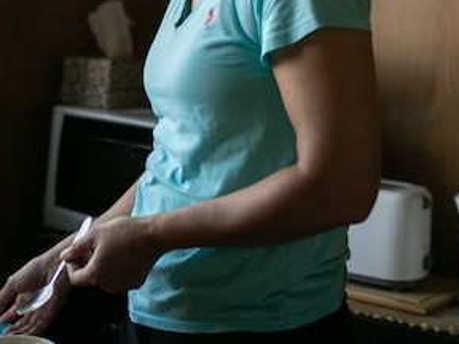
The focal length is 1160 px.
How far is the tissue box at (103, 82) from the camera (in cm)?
288.1
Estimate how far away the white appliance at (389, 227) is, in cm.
252.3
